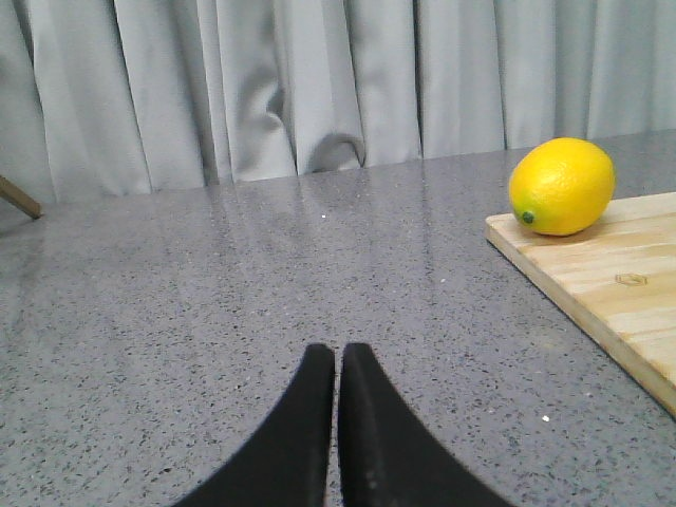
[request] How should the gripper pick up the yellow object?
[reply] It should close gently around the sides of the object and lift it straight up.
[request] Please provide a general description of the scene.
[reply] A grey speckled surface fills most of the view, with a yellow, lemon-like object resting on a light-coloured board at the right. Pale curtains hang in the background. Part of a brown object is visible at the left edge, and the dark tips of the gripper extend in from the bottom.
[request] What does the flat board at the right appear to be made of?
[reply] Light-coloured wood.
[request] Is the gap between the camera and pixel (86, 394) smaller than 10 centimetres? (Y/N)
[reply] N
